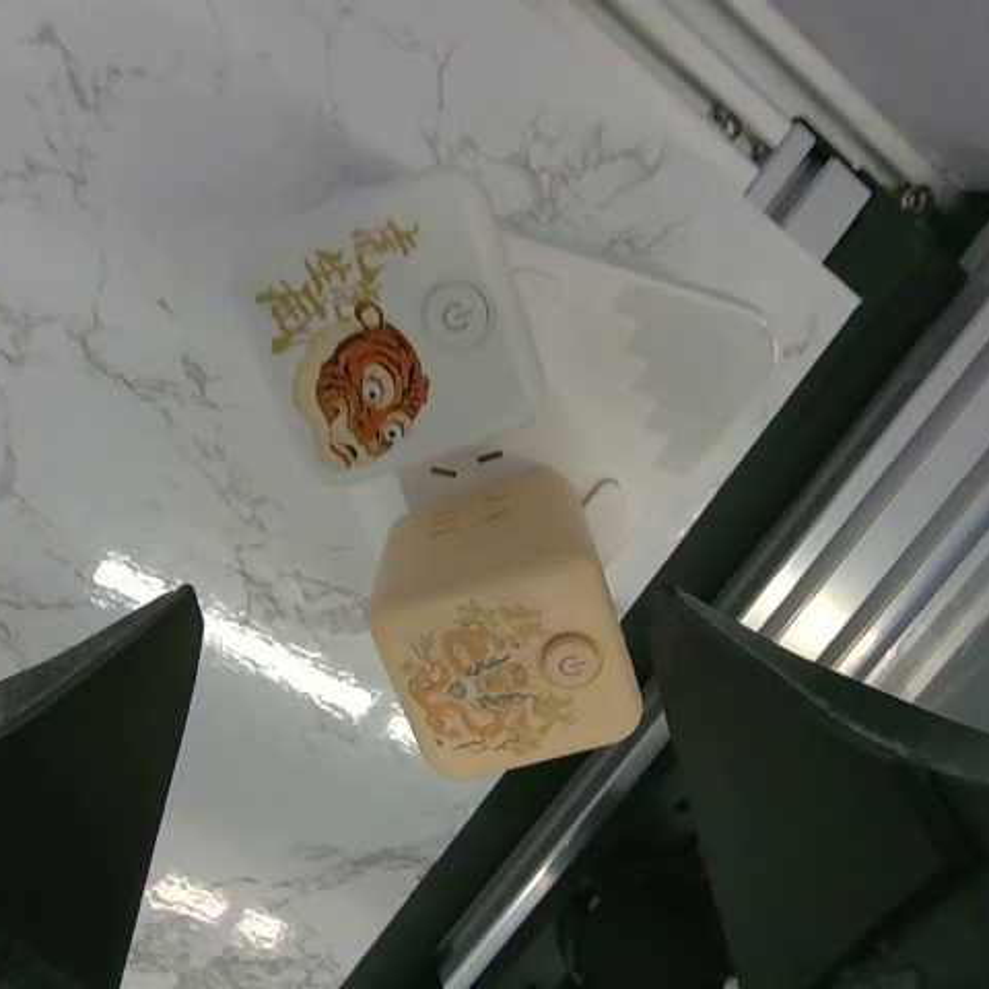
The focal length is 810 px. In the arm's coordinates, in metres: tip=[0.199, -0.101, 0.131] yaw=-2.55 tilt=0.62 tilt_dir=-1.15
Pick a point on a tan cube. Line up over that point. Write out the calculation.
Tan cube: pixel (499, 639)
Going straight down, the gripper lands at: (386, 490)
Offset right in the picture ≈ 0.022 m
Offset up in the picture ≈ -0.022 m
Picture right, in the arm's axes = (cos(yaw), sin(yaw)) = (cos(-2.55), sin(-2.55)) = (-0.830, -0.558)
Picture up, in the arm's axes = (-sin(yaw), cos(yaw)) = (0.558, -0.830)
Move = offset right × picture right + offset up × picture up = 0.022 × (-0.830, -0.558) + (-0.022) × (0.558, -0.830) = (-0.031, 0.006) m
Target = tip + move = (0.199, -0.101) + (-0.031, 0.006) = (0.168, -0.095) m
Length of the move = √((-0.031)² + 0.006²) = 0.032 m
Already lined up (within 0.02 m)? 0.032 ≥ 0.02, so no
